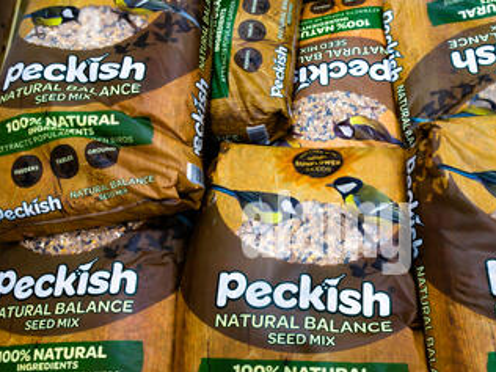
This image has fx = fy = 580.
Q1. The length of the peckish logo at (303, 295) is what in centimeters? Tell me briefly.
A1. Roughly 27.3 cm at its longest.

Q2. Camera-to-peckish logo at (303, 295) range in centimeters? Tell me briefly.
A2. 90.7 cm, roughly.

